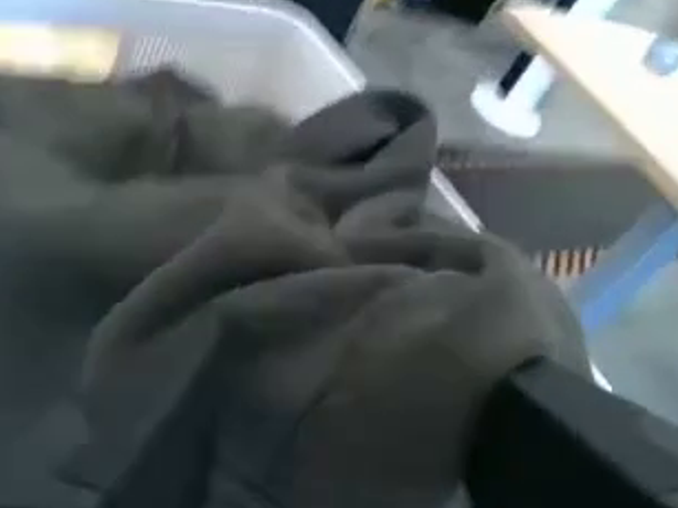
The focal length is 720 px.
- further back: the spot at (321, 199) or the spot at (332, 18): the spot at (332, 18)
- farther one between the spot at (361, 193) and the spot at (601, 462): the spot at (361, 193)
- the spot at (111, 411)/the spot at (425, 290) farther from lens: the spot at (425, 290)
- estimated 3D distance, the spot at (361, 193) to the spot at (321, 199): 0.3 in
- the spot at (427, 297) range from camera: 3.8 in
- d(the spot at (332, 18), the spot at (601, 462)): 88.9 in
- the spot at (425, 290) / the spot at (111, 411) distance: 1.8 in
